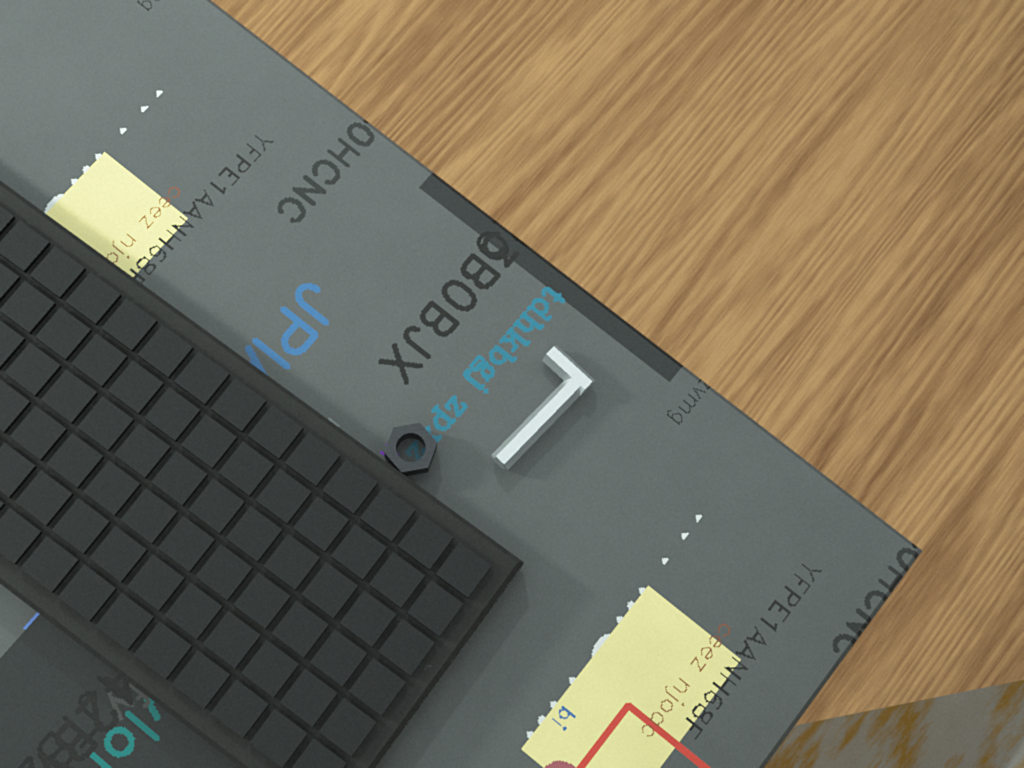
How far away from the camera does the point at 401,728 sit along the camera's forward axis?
0.613 m

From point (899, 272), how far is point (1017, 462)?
0.780 feet

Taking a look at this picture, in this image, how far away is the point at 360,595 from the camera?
2.036 feet

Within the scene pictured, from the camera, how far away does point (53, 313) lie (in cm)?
64.6

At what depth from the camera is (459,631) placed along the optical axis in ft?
2.041

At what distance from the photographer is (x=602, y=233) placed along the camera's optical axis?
1.691 m

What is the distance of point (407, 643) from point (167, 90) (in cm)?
26.7

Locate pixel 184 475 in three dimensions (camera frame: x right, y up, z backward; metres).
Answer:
(-0.132, -0.037, -0.629)

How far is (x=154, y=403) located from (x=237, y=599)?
3.48 inches

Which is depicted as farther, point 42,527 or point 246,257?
point 246,257

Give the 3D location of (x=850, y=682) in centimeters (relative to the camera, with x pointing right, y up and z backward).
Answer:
(34.2, -30.2, -158.1)

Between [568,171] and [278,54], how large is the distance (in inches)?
40.41

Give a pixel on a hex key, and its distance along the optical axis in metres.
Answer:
(547,408), 0.653 metres

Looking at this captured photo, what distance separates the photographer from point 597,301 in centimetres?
67.6

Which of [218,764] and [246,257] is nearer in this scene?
[218,764]

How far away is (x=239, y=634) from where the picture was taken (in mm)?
614

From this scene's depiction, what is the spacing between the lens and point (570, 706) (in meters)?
0.631
